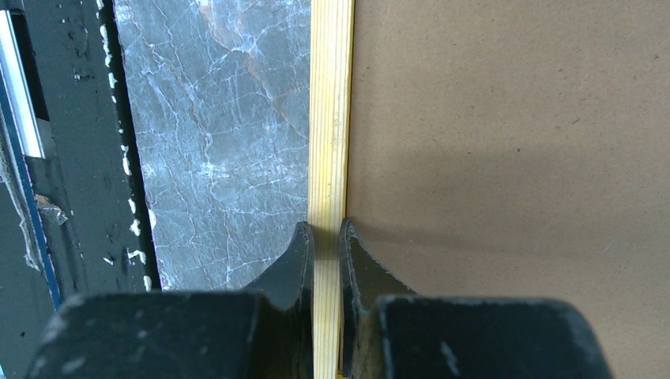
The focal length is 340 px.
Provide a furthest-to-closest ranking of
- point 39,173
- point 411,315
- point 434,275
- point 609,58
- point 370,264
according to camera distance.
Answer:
point 39,173
point 434,275
point 609,58
point 370,264
point 411,315

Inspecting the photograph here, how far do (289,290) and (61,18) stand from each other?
0.571 feet

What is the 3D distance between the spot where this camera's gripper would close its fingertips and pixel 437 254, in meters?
0.05

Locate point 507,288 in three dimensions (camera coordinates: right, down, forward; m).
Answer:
(0.077, 0.044, 0.151)

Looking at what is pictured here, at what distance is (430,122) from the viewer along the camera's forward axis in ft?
0.45

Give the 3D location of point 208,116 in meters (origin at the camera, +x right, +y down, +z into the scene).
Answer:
(-0.059, -0.035, 0.160)

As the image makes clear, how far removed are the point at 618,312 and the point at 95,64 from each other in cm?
26.2

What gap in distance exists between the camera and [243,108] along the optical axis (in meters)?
0.16

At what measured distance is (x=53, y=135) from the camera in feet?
0.57

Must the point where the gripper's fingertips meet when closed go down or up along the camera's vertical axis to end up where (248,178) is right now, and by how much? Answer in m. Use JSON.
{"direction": "up", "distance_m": 0.023}

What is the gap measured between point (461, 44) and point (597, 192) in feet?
0.26

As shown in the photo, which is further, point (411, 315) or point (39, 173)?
point (39, 173)

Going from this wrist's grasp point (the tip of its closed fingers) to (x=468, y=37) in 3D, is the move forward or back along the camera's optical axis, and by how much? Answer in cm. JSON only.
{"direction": "back", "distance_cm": 2.3}

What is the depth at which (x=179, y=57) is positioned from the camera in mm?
154

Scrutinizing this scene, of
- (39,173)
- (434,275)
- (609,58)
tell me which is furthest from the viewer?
(39,173)

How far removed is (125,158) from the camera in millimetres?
171

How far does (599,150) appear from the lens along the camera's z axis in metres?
0.13

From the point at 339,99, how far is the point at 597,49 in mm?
95

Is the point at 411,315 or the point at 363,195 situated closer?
the point at 411,315

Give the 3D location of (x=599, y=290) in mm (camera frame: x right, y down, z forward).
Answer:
(114, 43, 145)

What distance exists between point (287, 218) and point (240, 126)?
0.05 meters

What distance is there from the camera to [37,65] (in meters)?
0.16

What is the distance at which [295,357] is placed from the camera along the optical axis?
5.8cm

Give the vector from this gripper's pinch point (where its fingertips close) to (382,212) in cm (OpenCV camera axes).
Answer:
(2.3, -0.7, 0.0)

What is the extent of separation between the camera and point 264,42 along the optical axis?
0.15 meters

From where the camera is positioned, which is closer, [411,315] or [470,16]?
[411,315]
